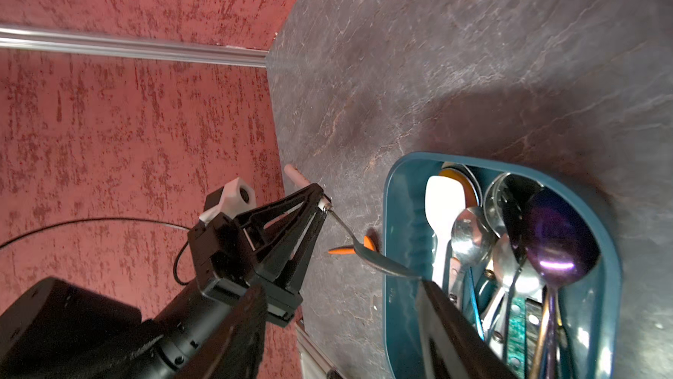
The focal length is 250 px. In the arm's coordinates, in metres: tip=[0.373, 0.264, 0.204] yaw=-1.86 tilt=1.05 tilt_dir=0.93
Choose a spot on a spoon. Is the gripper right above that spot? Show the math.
Spoon: at (558, 241)
Spot straight below the gripper: (529, 216)
Error right in the image ~ 0.017 m
Error up in the image ~ -0.009 m
Image right, in the arm's axes = (cos(yaw), sin(yaw)) = (cos(-1.86), sin(-1.86)) = (-0.285, -0.958)
Image up, in the arm's axes = (-sin(yaw), cos(yaw)) = (0.958, -0.285)
Move = error right * image right + error up * image up = 0.017 * (-0.285, -0.958) + (-0.009) * (0.958, -0.285) = (-0.013, -0.014) m
Goal = tip + move = (0.373, 0.264) + (-0.013, -0.014) = (0.360, 0.250) m
Length of the move = sqrt((-0.013)**2 + (-0.014)**2) = 0.019 m
Lined up (within 0.02 m)? 0.019 < 0.02, so yes
